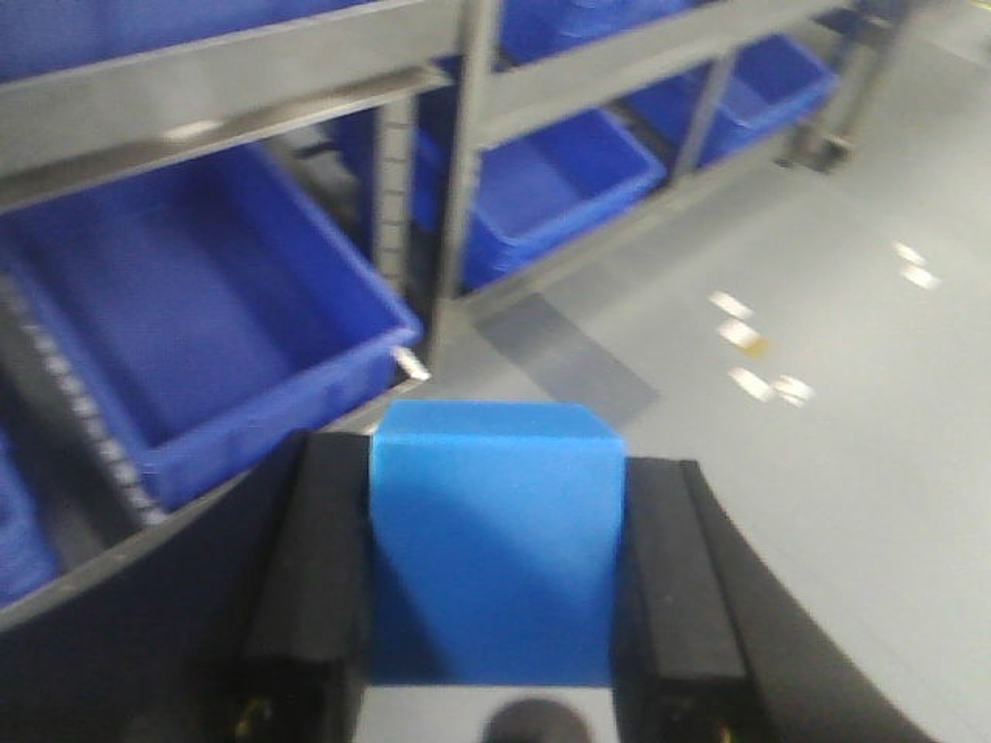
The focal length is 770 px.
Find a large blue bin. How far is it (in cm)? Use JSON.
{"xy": [222, 324], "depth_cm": 108.0}
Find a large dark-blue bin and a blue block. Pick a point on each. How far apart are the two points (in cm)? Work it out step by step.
Large dark-blue bin: pixel (28, 564), depth ~ 81.0 cm
Blue block: pixel (497, 496), depth ~ 10.2 cm
Offset across the image ~ 52.2 cm
Depth offset = 81.0 - 10.2 = 70.8 cm
Total distance = sqrt(offset across the image**2 + depth offset**2) = sqrt(52.2**2 + 70.8**2) = 88.0 cm
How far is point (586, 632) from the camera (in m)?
0.107
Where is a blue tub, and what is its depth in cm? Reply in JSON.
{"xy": [779, 84], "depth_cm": 176.7}
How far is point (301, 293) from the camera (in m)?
1.143
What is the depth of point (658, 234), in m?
1.696
